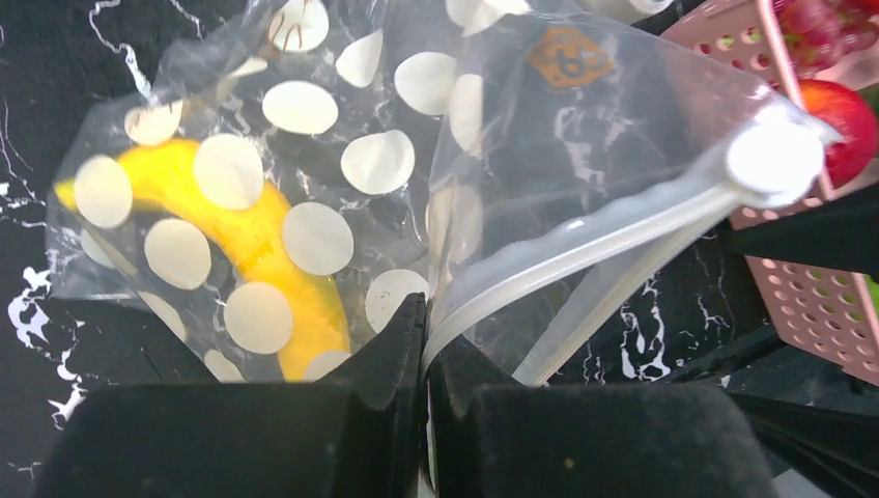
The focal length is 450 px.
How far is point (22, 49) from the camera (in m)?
0.208
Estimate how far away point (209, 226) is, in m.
0.231
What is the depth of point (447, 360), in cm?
9.0
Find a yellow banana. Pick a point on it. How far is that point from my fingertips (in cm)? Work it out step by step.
Where the fingertips would meet: at (424, 307), depth ≈ 14.9 cm
Yellow banana: at (243, 230), depth ≈ 23.2 cm
Ahead = object depth − fingertip depth = 23.2 − 14.9 = 8.3 cm
Right of the fingertips ≈ -9.5 cm
Down from the fingertips ≈ -2.9 cm
Distance = √(ahead² + right² + down²) = √(8.3² + (-9.5)² + (-2.9)²) = 12.9 cm
